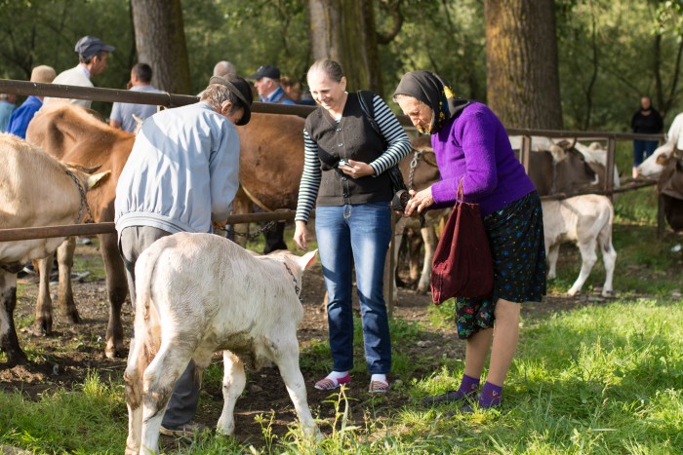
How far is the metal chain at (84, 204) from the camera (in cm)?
519.5
